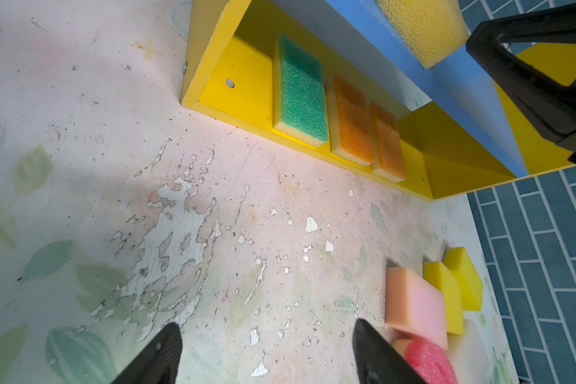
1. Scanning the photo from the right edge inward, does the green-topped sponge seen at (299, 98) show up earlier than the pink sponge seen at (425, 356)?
No
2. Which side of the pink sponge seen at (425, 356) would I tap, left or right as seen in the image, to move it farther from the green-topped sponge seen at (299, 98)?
Left
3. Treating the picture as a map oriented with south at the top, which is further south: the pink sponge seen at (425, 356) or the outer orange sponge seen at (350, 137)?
The outer orange sponge
